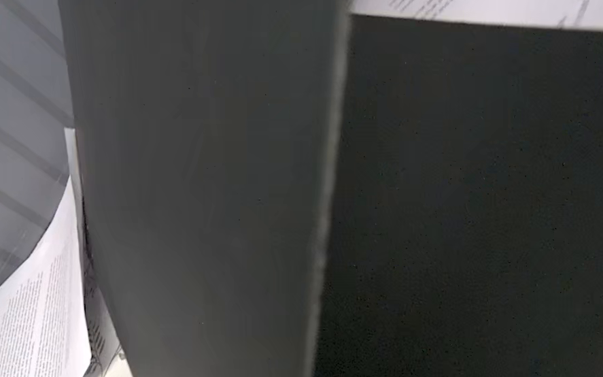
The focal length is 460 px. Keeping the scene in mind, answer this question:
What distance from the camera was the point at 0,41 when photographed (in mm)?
453

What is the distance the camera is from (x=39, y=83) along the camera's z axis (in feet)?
1.594

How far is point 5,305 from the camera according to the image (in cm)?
44.0

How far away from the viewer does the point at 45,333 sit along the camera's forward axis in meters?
0.363

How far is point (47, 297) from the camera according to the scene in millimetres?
393

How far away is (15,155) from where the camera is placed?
482 millimetres

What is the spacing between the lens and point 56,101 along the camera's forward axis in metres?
0.502

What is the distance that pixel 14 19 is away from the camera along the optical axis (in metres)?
0.459

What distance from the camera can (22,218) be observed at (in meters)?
0.498
